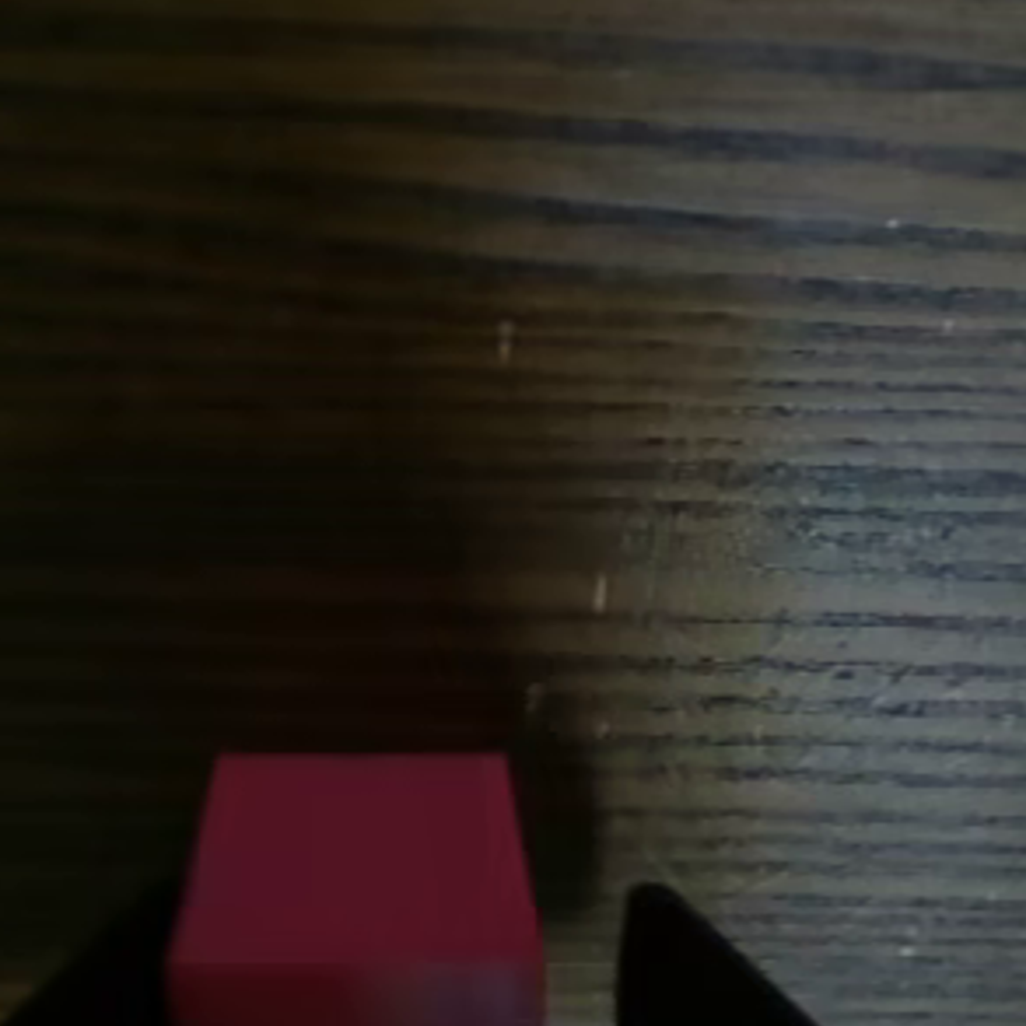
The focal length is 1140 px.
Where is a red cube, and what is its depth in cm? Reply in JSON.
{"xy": [358, 933], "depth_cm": 7.9}
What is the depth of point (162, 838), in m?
0.10
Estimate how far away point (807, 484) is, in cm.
9.4
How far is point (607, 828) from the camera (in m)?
0.10
